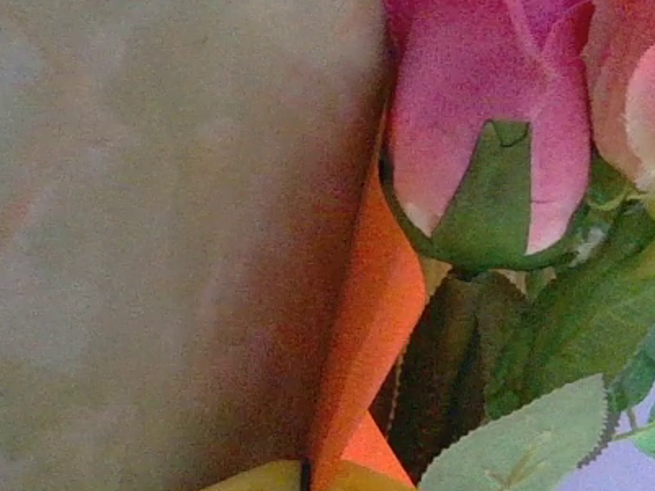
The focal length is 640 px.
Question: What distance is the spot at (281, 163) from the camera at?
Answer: 9.7 cm.

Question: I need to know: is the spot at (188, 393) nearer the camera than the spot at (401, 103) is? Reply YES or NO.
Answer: YES.

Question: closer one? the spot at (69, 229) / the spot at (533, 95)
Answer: The spot at (69, 229).

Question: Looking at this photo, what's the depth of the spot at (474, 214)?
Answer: 9.9 cm.

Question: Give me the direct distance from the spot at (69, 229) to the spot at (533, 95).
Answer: 6.4 cm.

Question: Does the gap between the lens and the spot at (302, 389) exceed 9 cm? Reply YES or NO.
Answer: YES.

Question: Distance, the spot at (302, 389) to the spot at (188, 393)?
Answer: 3.5 cm.

